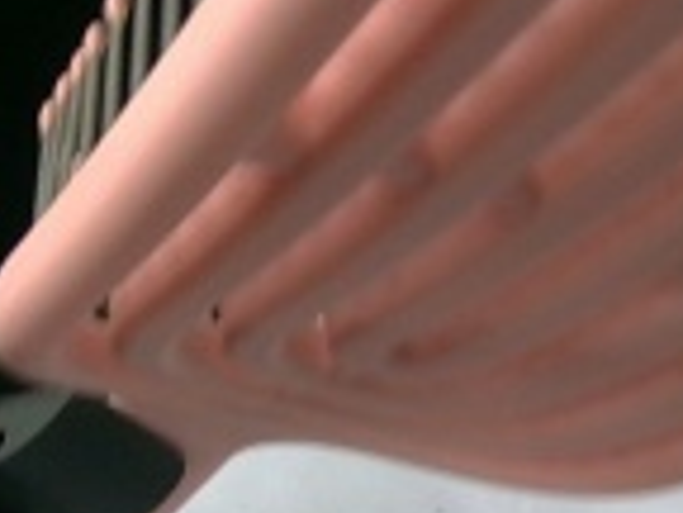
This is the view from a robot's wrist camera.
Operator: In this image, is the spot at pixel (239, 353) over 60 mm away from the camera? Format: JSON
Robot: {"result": true}
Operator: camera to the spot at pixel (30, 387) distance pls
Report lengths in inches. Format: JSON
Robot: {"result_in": 4.9}
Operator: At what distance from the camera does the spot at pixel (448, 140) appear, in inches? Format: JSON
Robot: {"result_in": 2.9}
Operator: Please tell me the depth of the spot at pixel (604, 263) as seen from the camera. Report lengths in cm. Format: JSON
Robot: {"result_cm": 8.7}
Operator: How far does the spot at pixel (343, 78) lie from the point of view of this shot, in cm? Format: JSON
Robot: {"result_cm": 6.7}
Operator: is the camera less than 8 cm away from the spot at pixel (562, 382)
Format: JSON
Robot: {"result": false}
